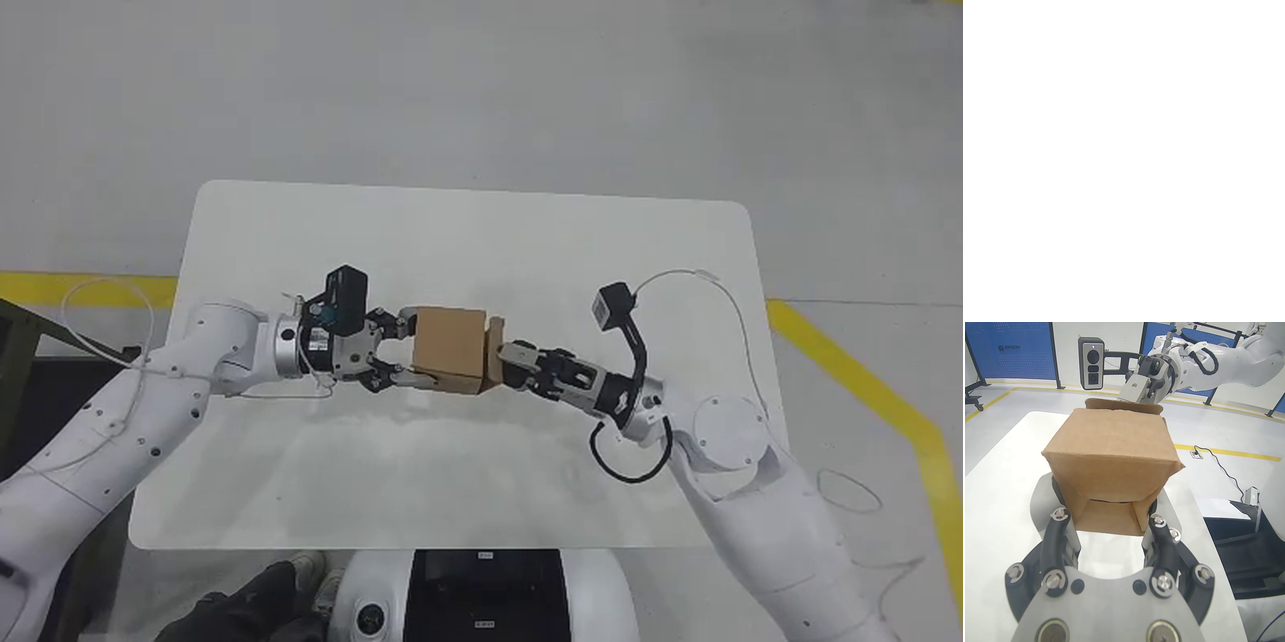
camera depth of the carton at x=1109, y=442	0.09 meters
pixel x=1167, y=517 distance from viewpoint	0.10 meters
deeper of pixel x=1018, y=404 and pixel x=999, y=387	pixel x=999, y=387
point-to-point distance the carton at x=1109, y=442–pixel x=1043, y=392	3.19 meters
